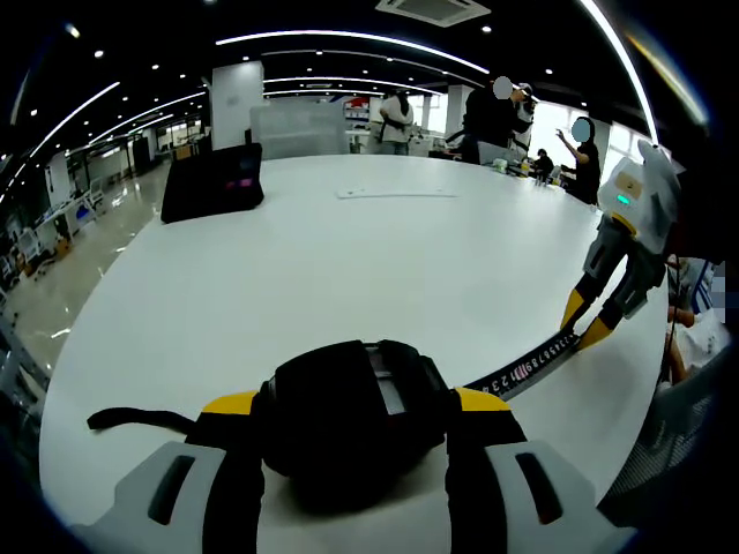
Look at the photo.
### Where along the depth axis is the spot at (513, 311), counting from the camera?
9.1 in.

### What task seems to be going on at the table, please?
Pulling out a tape measure

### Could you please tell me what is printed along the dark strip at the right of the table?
White numbers and markings

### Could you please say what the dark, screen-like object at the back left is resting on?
The white table

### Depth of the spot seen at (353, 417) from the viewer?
2.9 in.

